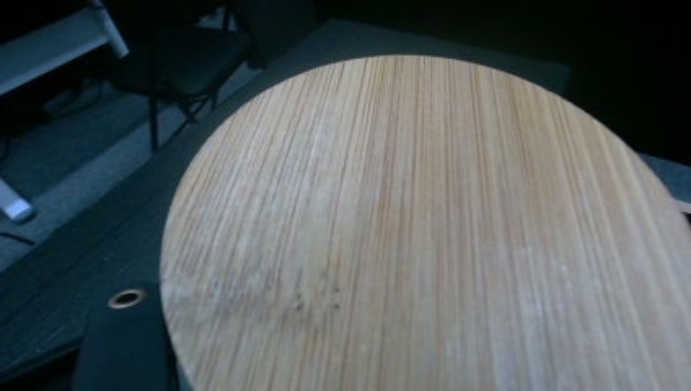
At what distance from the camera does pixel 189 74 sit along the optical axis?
133.9cm

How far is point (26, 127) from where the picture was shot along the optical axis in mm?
1931

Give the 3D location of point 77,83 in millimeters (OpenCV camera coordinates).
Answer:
(-1631, -681, 2132)

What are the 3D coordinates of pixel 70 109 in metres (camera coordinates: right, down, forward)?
(-1.584, -0.495, 2.020)

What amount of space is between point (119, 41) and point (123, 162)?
73.9cm

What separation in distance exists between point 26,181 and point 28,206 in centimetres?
20.9

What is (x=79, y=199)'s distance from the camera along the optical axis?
156.1 centimetres

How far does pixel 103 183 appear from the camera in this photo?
1.622 meters

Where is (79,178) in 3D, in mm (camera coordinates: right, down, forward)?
(-1256, -82, 1652)

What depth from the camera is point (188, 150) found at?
1.874 ft

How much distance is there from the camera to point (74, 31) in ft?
5.802

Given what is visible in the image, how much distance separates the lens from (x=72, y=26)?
1.783 metres

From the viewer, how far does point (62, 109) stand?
6.623 ft

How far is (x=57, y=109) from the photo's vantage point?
2.015 meters

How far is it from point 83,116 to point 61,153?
0.309 m
